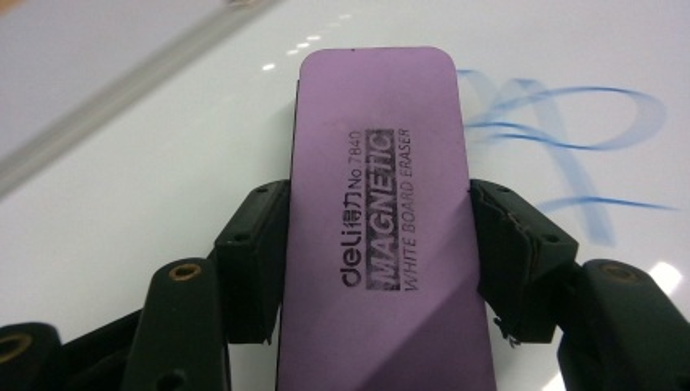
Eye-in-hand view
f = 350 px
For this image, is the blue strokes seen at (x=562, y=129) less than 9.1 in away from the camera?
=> Yep
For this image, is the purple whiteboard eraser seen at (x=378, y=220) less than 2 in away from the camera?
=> Nope
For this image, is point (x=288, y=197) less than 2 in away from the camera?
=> Nope
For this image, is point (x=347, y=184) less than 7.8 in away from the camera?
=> Yep
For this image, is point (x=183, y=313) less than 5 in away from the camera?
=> Yep
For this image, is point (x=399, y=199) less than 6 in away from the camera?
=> Yep
